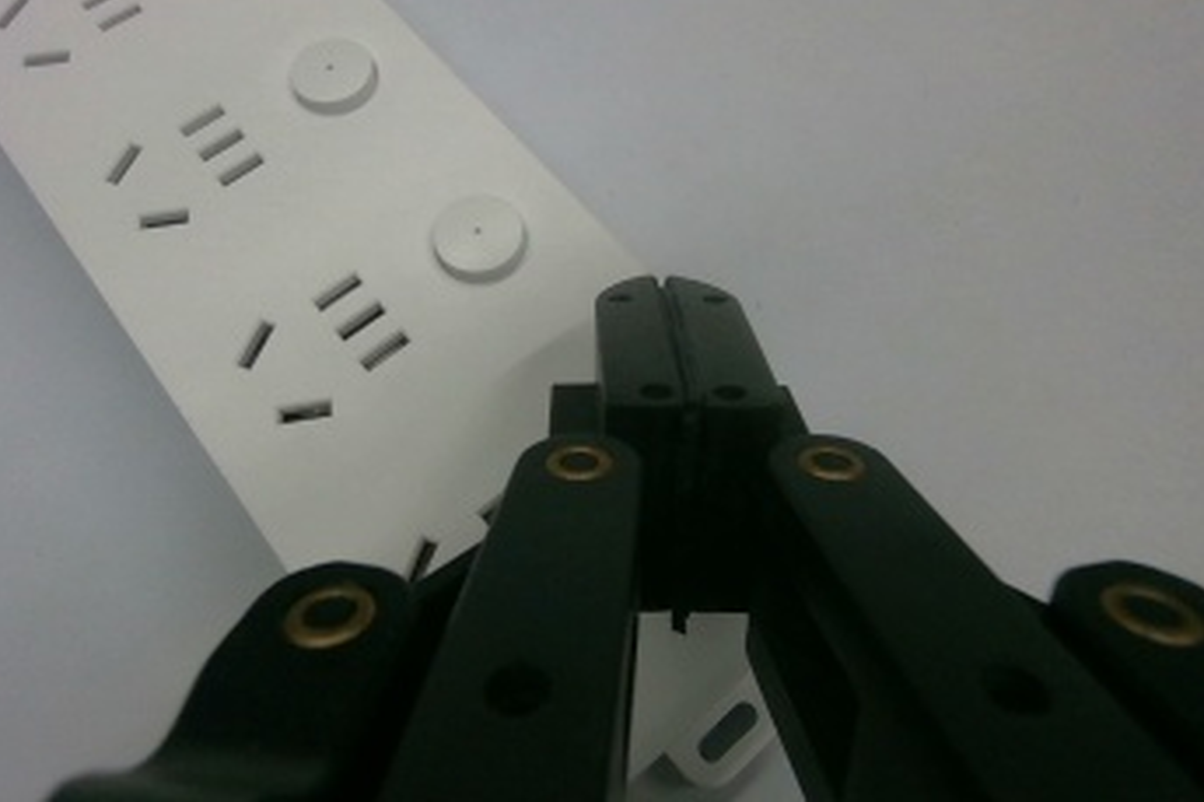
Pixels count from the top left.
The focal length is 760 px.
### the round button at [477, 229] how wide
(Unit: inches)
about 0.6 in

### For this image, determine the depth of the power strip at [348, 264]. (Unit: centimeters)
about 11.9 cm

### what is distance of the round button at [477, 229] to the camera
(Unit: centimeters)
about 12.0 cm

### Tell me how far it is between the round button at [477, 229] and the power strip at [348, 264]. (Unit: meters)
about 0.021 m

